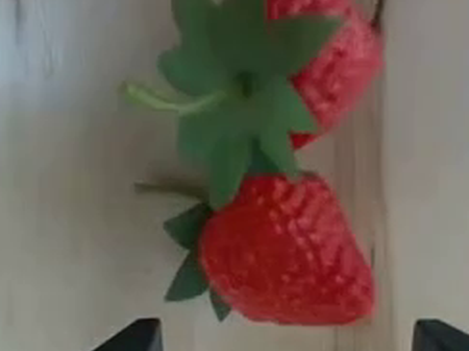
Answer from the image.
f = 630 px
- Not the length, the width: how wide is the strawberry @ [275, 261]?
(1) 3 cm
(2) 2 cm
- 1
